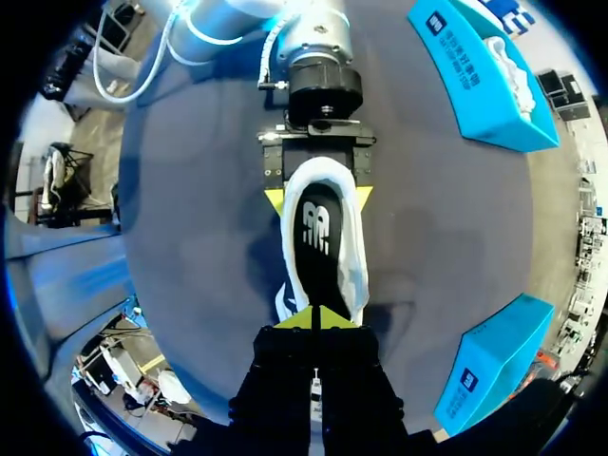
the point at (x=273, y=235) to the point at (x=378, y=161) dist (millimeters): 178
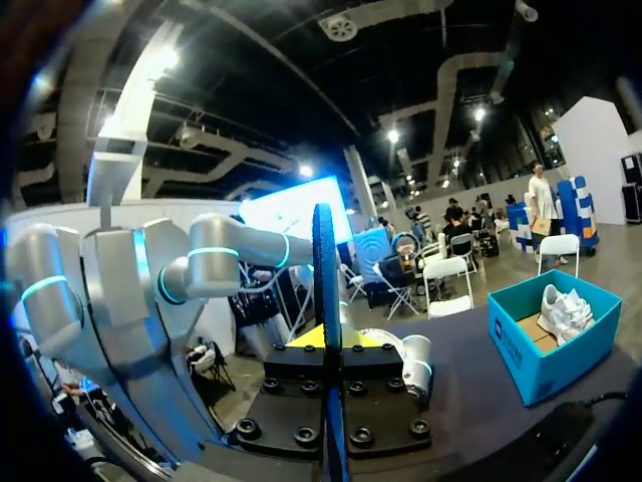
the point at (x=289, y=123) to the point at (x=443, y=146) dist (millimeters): 4838
